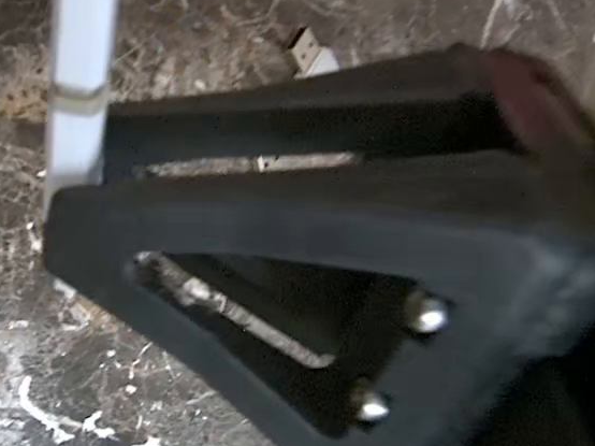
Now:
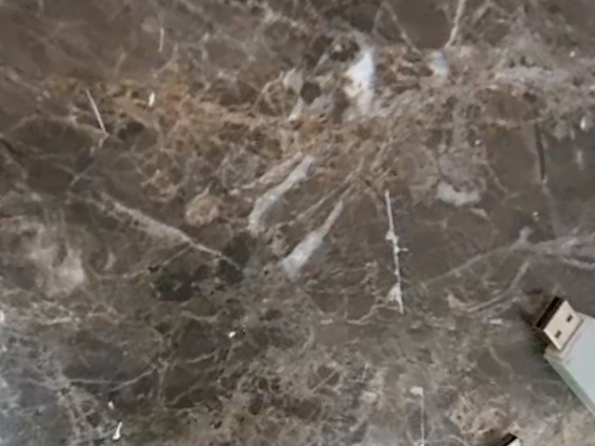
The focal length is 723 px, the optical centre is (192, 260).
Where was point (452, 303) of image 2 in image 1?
[225, 14]
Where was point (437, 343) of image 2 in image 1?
[214, 46]
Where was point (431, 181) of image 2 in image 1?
out of view
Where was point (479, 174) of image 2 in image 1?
out of view
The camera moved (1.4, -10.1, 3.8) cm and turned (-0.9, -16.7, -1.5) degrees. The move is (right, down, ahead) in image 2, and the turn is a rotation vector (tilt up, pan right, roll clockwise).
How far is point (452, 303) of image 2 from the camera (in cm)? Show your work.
In image 1: (225, 14)
Lens distortion: small, but non-square pixels can throw off triangulation
Depth ≈ 21.6 cm
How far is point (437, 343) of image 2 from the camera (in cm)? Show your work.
In image 1: (214, 46)
Lens distortion: small, but non-square pixels can throw off triangulation
Depth ≈ 21.7 cm
